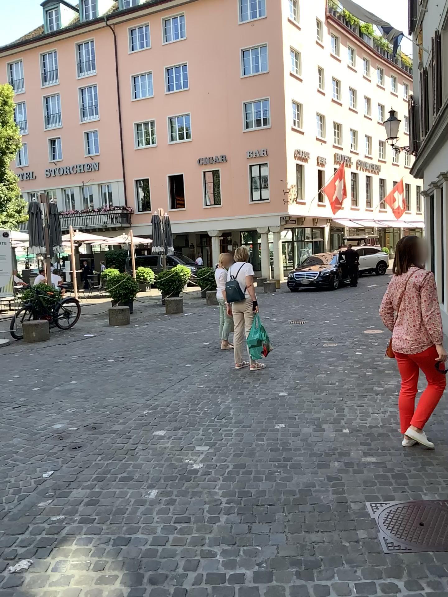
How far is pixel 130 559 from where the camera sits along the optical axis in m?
2.61

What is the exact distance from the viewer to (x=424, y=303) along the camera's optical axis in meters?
3.56

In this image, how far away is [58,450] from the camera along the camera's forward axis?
4.16m

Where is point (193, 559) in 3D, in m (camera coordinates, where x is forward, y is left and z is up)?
(2.58, 0.16, -1.36)

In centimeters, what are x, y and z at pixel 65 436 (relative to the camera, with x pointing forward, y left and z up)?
(448, 143, -125)

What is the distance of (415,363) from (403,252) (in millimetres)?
846

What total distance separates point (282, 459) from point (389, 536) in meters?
1.17

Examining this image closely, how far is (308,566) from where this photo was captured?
2.45 m

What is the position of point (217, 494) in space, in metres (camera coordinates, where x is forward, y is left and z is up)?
(3.24, 0.05, -1.29)

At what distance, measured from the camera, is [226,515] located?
117 inches

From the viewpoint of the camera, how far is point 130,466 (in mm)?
3752

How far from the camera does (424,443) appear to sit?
3.72m

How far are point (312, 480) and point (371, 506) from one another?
1.56 feet

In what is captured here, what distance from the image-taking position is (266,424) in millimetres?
4496

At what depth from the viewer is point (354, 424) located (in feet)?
14.2
